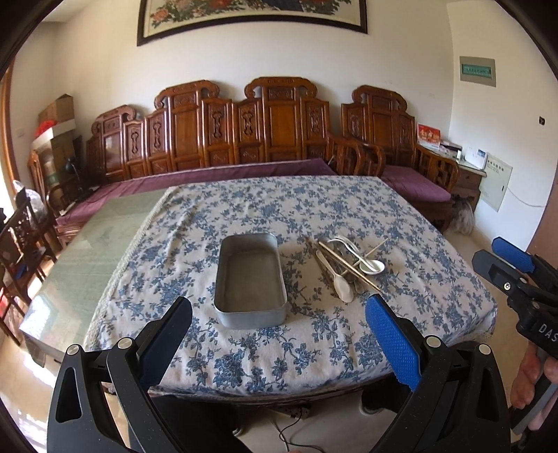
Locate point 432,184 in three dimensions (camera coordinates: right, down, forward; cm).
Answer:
(107.8, -37.0, 119.2)

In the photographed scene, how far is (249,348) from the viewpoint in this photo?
0.317 meters

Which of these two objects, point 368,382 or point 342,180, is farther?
point 342,180

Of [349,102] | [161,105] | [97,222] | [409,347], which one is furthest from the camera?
[349,102]

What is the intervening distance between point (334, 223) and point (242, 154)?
1083mm

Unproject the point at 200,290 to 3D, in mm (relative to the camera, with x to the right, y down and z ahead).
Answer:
(-162, 110, 417)

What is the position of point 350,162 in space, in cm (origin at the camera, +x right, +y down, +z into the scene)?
(40.5, -42.2, 111.5)

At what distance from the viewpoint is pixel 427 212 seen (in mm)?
1119

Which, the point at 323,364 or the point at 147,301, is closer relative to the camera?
the point at 323,364

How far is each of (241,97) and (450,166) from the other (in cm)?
158.1

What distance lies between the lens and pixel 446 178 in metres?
1.167

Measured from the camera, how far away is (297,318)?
0.369 metres

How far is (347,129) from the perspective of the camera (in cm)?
142.7

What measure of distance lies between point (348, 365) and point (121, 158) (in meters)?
1.948

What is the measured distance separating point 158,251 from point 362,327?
1.712 ft

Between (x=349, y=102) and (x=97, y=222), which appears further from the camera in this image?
(x=349, y=102)

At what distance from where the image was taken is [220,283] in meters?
0.399

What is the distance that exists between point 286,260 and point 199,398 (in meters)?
0.349

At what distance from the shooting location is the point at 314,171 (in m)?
1.294

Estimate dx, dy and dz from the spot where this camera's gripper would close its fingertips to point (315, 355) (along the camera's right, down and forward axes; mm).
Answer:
(59, 157, 176)

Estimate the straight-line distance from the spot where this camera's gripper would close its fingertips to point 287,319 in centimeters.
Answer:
26.3

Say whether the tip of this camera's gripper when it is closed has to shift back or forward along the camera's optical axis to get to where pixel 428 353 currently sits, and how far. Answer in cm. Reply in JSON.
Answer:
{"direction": "back", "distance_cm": 7.0}

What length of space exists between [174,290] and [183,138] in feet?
4.431

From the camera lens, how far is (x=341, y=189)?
0.817 metres

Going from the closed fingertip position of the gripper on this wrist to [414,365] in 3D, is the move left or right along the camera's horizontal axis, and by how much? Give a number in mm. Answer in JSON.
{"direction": "right", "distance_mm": 54}

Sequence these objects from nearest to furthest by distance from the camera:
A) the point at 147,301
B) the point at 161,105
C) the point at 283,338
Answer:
1. the point at 283,338
2. the point at 147,301
3. the point at 161,105

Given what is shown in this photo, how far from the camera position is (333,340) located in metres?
0.326
